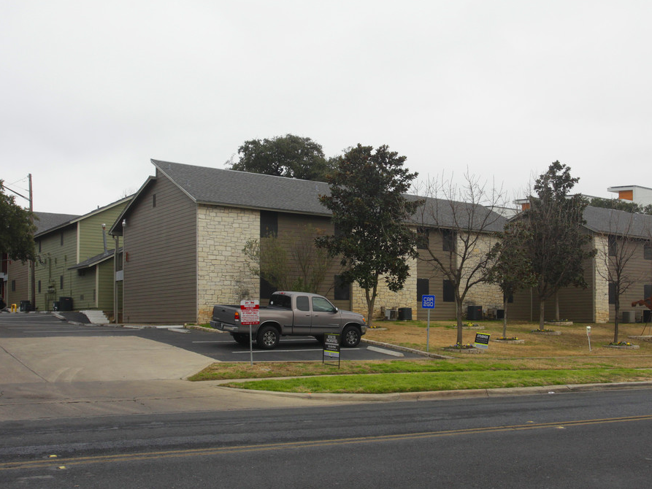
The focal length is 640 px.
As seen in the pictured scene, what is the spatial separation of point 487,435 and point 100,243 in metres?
37.0

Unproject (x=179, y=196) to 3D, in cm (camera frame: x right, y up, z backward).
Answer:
(-675, 220, -2992)

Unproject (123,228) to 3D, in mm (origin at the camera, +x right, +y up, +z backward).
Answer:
(-11162, 867, -36007)

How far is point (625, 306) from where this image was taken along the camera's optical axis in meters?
39.6

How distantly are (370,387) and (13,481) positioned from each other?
8.34m

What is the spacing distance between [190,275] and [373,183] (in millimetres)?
8986

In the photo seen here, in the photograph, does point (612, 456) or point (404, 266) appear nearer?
point (612, 456)

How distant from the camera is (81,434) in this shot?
8626mm

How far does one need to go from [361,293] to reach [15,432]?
24217 mm

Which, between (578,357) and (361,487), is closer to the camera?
(361,487)

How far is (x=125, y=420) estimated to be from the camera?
32.3 feet

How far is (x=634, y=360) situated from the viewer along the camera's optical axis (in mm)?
21501

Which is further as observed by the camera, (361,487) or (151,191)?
(151,191)

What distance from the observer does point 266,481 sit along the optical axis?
6.40m

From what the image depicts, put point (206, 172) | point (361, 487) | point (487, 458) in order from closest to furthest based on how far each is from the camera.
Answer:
point (361, 487), point (487, 458), point (206, 172)

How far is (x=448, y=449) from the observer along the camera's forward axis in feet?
26.4

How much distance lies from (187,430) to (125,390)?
4.43m

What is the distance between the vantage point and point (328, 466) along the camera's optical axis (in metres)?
7.07

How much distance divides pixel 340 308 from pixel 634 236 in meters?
19.2

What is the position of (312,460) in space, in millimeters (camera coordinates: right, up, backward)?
(-148, -2464, -7304)

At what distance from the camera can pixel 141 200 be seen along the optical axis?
1336 inches

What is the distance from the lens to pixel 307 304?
67.4ft

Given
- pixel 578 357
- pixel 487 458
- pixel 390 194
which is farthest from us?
pixel 390 194
